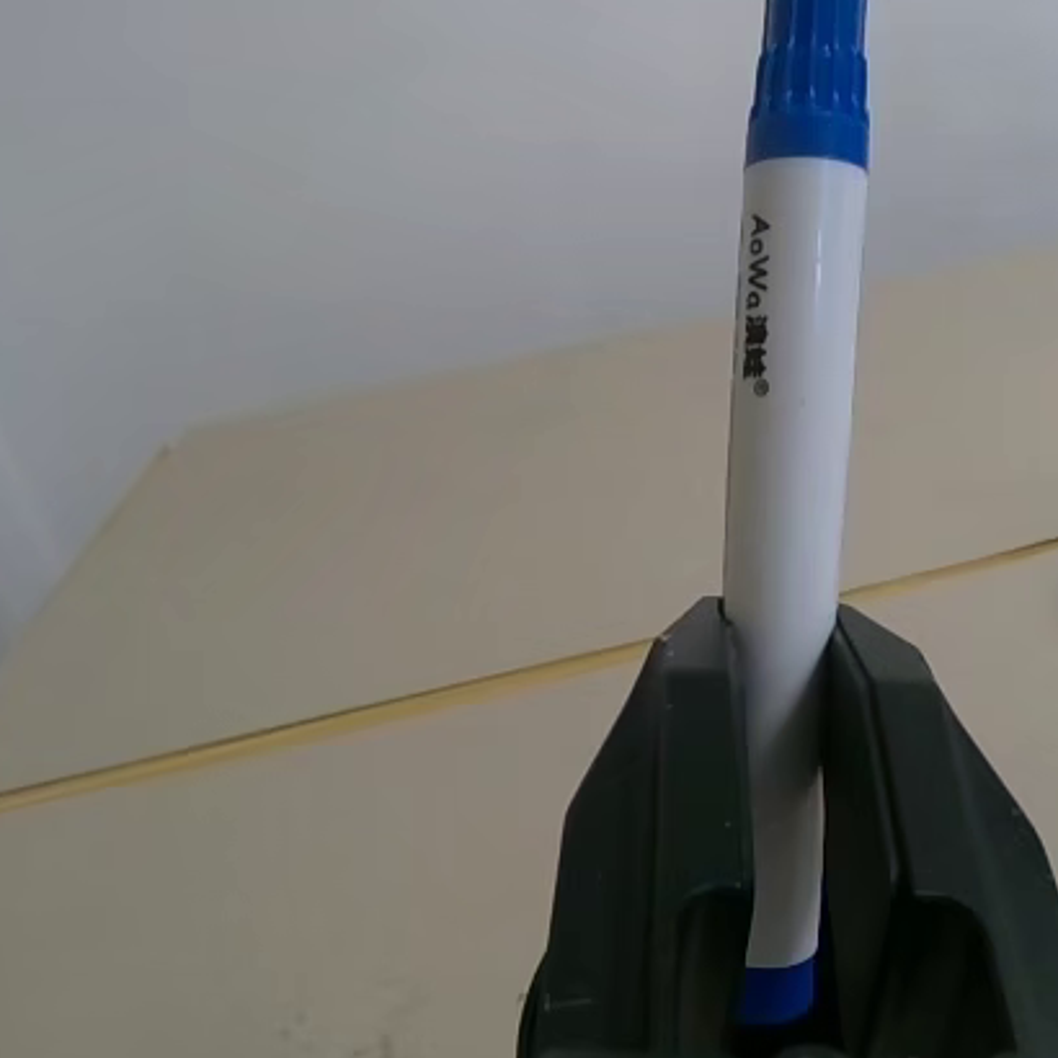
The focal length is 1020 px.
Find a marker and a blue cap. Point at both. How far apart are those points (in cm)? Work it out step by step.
Marker: at (806, 127), depth ~ 11.0 cm
Blue cap: at (814, 65), depth ~ 10.9 cm
Gap across the image ~ 0.7 cm
Depth gap = 11.0 - 10.9 = 0.1 cm
Straight-line distance = sqrt(gap across the image**2 + depth gap**2) = sqrt(0.7**2 + 0.1**2) = 0.7 cm
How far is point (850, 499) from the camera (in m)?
0.57
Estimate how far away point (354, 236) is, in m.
1.08
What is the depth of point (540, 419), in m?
0.79
